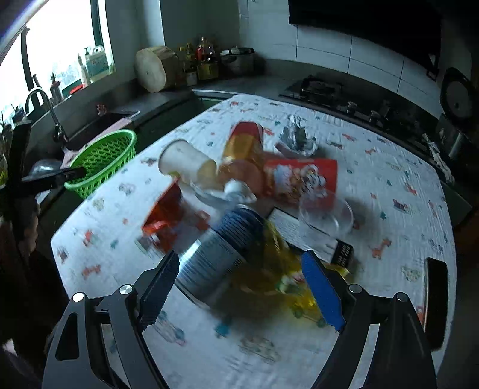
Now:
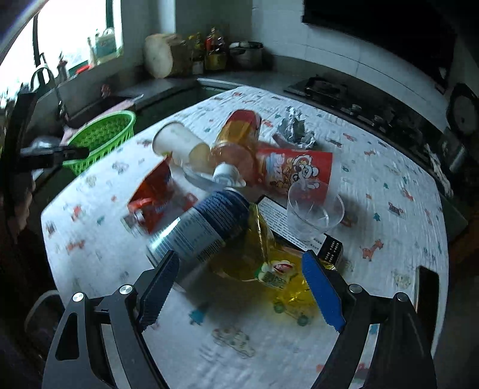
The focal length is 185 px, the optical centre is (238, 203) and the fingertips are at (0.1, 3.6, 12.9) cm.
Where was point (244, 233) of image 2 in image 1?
[262, 248]
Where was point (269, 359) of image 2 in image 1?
[293, 362]
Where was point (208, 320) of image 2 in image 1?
[233, 332]
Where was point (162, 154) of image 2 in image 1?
[169, 174]
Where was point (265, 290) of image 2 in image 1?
[284, 299]
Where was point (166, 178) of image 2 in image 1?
[178, 200]
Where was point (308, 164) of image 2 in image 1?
[315, 174]
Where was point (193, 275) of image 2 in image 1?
[217, 292]
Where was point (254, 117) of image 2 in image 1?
[256, 129]
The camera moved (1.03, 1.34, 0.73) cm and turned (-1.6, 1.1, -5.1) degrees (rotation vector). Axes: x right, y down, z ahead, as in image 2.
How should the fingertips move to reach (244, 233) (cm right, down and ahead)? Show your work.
In image 1: (262, 248)
Lens distortion: too large to triangulate
Estimated depth ≈ 17.3 cm
Right of the camera = (x − centre x) × depth / focal length = (244 − 238) × 17.3 / 185 = 0.6 cm
Down from the camera = (y − centre y) × depth / focal length = (233 − 203) × 17.3 / 185 = 2.8 cm
From the fingertips = (right, down, depth) − fingertips = (0.6, 2.8, 17.3) − (0.1, 3.6, 12.9) = (0.5, -0.8, 4.4) cm
Between the fingers? no
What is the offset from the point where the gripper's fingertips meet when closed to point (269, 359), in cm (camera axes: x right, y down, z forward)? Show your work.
In image 1: (293, 362)
Lens distortion: too large to triangulate
Estimated depth ≈ 13.7 cm
Right of the camera ≈ 3.1 cm
Down from the camera ≈ 16.0 cm
From the fingertips = (right, down, depth) − fingertips = (3.1, 16.0, 13.7) − (0.1, 3.6, 12.9) = (3.0, 12.4, 0.8) cm
Between the fingers? no
